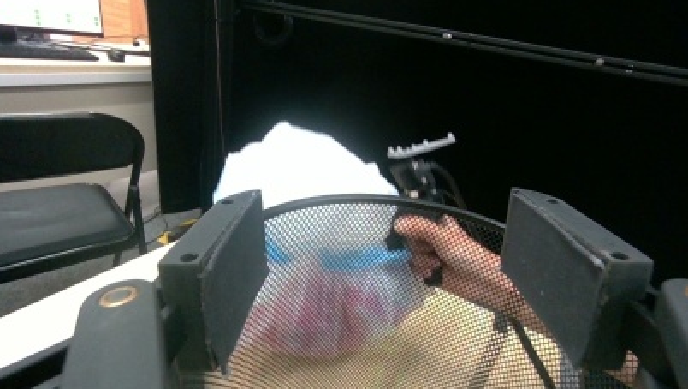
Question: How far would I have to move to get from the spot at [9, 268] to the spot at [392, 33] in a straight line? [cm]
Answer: 127.0 cm

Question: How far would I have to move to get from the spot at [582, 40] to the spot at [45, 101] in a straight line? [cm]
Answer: 181.0 cm

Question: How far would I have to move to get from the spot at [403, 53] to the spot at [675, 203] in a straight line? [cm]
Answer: 93.3 cm

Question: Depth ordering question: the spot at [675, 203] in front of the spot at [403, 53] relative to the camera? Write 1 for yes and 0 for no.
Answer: 1

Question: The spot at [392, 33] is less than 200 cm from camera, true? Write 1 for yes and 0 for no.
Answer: 1

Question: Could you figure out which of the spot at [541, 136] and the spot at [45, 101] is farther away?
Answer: the spot at [45, 101]

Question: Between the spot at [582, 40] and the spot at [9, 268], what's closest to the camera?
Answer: the spot at [9, 268]

